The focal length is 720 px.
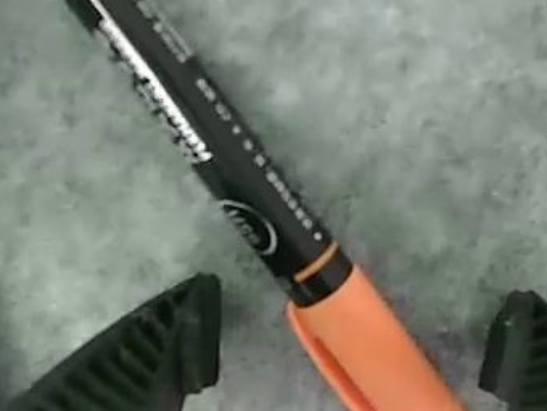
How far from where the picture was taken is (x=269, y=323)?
12.3cm

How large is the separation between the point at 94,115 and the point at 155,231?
0.021 meters

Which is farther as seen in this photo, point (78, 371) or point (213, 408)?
point (213, 408)

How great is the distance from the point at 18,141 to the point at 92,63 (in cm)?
1.7

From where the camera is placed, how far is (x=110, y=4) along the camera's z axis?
0.101 metres

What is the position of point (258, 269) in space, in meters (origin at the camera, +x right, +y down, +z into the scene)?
(-0.003, 0.011, 0.120)

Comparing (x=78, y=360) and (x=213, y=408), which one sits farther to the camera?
(x=213, y=408)

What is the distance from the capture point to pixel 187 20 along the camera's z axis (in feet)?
0.363

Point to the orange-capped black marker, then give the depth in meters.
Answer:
(169, 103), 0.105 meters

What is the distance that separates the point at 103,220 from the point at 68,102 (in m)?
0.019

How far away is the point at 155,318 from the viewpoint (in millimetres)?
110

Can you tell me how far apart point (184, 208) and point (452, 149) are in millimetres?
45

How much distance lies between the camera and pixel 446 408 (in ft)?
0.388

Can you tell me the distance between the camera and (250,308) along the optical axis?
0.122 metres

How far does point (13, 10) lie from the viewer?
11.0 centimetres

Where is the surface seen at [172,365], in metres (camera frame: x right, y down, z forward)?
(-0.015, 0.023, 0.106)

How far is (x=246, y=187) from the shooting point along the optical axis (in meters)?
0.108
